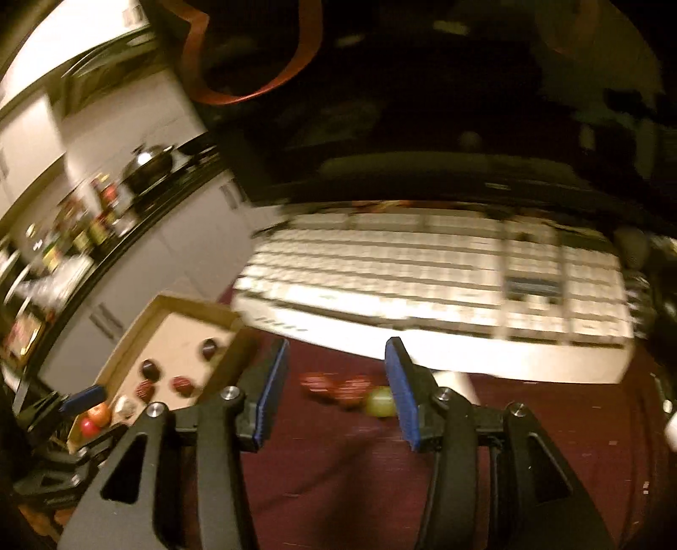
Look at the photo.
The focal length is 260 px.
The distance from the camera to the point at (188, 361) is 261 mm.
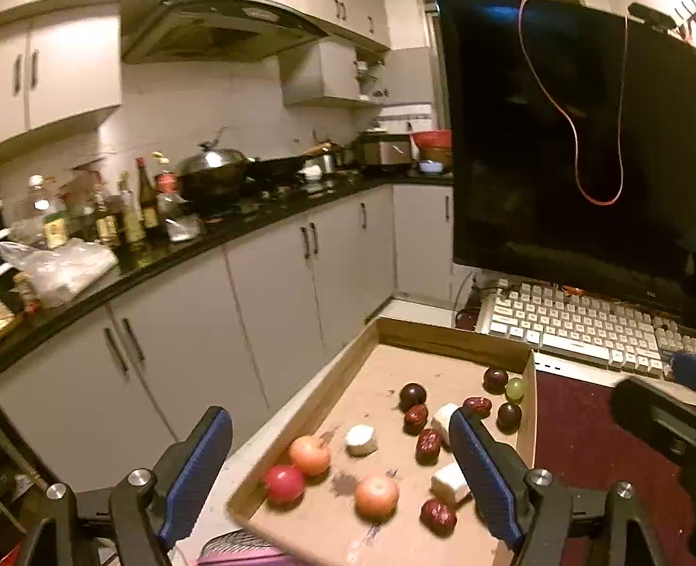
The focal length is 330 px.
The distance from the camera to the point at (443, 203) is 1635 mm.
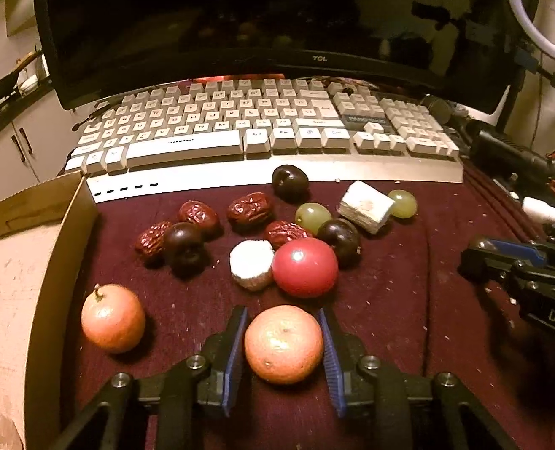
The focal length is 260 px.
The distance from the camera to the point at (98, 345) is 93 mm.
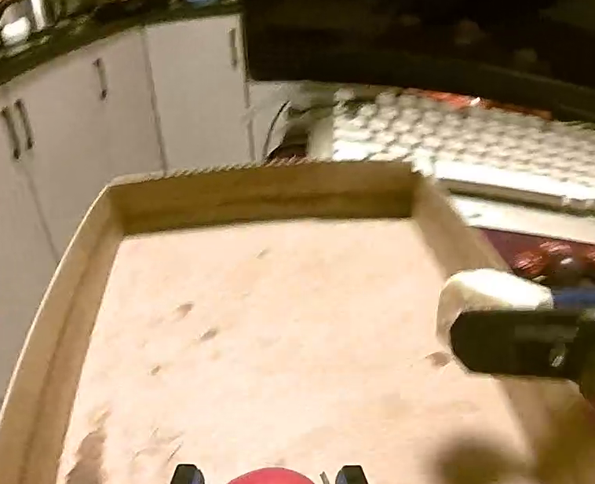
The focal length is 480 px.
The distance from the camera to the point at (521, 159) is 364 mm.
